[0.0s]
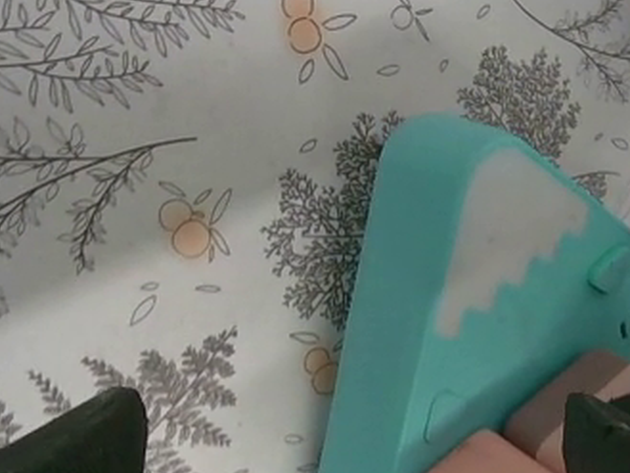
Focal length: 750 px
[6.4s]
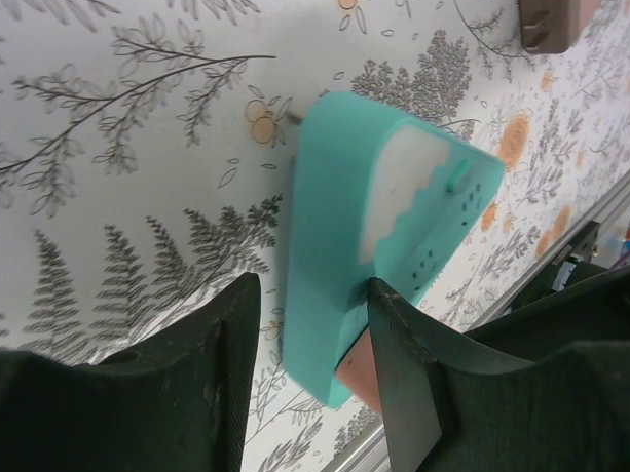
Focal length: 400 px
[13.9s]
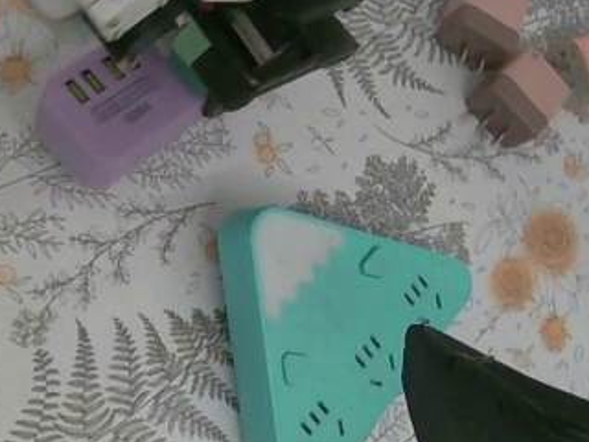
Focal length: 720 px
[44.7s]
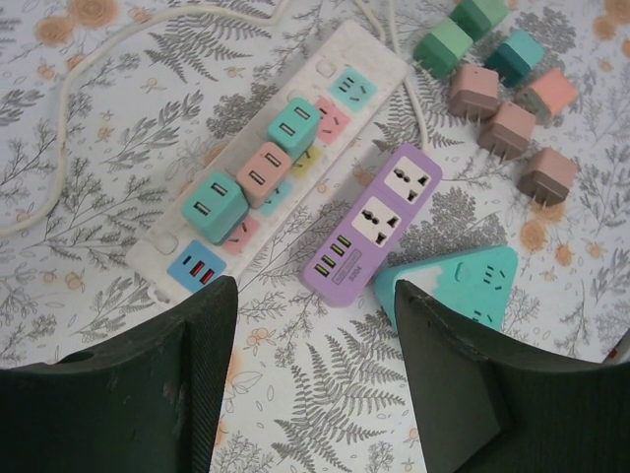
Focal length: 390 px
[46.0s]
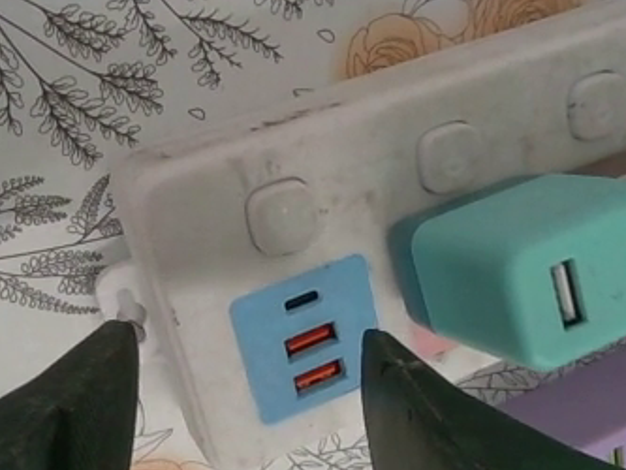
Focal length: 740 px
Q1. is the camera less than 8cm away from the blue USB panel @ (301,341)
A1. no

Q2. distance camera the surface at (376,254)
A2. approximately 17cm

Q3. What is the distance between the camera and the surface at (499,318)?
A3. approximately 14cm

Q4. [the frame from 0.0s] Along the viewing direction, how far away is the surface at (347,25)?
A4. approximately 21cm

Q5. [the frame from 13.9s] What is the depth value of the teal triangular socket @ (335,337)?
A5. approximately 34cm

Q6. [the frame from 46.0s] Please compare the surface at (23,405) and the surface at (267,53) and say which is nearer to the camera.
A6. the surface at (23,405)

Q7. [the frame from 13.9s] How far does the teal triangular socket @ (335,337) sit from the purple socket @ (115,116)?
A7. approximately 14cm

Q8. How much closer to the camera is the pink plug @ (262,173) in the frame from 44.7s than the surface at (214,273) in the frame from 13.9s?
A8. 9cm

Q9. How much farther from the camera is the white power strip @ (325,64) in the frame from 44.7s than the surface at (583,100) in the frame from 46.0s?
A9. 17cm

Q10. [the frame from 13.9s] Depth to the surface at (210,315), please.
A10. approximately 36cm

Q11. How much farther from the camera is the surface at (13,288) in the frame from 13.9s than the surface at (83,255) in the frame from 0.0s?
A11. 13cm

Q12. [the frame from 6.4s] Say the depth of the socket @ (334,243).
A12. approximately 14cm

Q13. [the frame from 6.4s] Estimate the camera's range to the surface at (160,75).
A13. approximately 12cm

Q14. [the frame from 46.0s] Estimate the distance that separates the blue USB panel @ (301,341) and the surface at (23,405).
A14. approximately 8cm

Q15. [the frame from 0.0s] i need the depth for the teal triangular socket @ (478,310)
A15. approximately 19cm

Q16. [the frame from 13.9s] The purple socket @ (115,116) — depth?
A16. approximately 31cm

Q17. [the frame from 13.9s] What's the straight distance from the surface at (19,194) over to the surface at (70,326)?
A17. approximately 7cm

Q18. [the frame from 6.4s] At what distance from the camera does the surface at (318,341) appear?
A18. approximately 16cm

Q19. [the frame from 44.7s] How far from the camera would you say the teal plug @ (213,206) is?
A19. approximately 27cm

